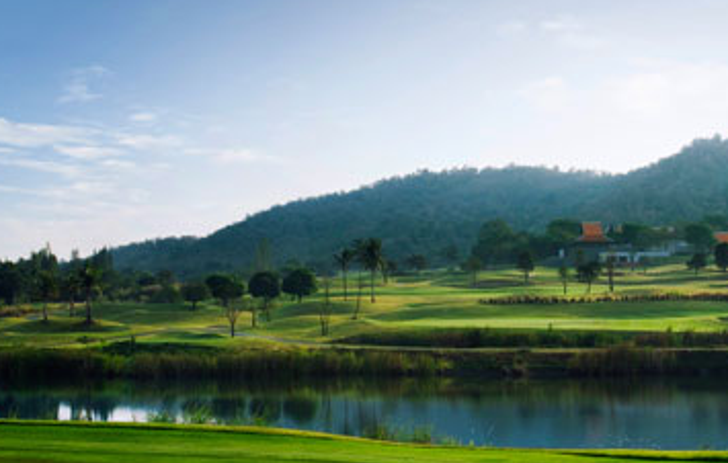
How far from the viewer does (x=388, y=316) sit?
71.8 metres

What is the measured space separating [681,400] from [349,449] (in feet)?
88.9

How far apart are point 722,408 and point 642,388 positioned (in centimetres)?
653

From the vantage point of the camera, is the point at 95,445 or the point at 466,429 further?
the point at 466,429

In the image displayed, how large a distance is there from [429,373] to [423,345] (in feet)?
21.9

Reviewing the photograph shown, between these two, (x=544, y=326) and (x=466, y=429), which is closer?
(x=466, y=429)

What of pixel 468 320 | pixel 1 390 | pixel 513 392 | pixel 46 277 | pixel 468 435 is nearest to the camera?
pixel 468 435

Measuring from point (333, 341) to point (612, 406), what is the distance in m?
26.5

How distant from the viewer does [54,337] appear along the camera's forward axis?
68.4 metres

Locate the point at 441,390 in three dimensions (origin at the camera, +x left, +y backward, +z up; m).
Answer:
(-4.39, -46.28, -8.95)

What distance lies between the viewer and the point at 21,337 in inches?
2701

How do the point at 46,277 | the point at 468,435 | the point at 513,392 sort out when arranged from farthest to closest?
1. the point at 46,277
2. the point at 513,392
3. the point at 468,435

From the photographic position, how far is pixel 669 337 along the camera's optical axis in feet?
171

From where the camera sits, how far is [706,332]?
52633 mm

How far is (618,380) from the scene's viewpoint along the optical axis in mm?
47114

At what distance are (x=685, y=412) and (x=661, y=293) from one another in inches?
1355

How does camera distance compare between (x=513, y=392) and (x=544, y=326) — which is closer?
(x=513, y=392)

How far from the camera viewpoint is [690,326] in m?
55.3

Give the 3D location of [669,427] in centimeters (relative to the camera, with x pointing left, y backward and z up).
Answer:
(-1311, -3460, -842)

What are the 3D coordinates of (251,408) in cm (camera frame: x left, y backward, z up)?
(578, -4317, -919)

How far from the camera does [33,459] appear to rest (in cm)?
1873

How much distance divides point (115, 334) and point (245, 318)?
1360 cm

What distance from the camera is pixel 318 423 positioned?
3854 cm
